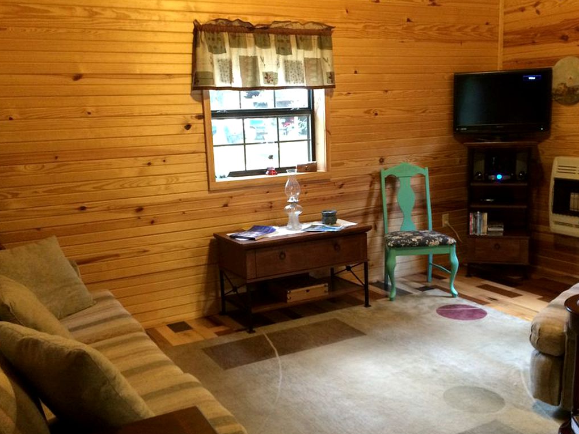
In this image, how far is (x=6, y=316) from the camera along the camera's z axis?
2039 mm

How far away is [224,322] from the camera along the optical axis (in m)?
4.28

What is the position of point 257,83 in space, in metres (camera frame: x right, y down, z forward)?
(-0.22, -0.91, 4.27)

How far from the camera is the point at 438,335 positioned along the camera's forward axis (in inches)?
153

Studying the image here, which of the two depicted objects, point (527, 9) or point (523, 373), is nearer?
point (523, 373)

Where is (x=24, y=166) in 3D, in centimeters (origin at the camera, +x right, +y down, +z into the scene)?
(-158, -30, 375)

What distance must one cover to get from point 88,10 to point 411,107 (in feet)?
8.38

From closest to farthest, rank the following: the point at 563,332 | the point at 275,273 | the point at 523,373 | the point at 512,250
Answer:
the point at 563,332 → the point at 523,373 → the point at 275,273 → the point at 512,250

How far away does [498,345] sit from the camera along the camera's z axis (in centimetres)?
366

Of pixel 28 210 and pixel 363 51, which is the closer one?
pixel 28 210

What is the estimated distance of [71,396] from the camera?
1.59m

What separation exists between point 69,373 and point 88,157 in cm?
259

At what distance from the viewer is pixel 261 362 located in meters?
3.56

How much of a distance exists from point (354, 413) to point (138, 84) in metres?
2.45

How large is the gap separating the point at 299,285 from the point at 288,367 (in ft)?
3.02

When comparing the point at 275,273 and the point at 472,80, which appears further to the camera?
the point at 472,80

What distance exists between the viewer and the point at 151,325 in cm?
425

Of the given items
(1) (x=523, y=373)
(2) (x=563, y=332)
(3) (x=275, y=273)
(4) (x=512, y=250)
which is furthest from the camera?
(4) (x=512, y=250)

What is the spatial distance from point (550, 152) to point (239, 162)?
2.56 meters

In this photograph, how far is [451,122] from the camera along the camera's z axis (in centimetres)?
527

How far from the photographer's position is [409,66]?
4986 mm

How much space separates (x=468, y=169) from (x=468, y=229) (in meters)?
0.51

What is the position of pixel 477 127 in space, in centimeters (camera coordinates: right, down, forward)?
(155, -73, 506)
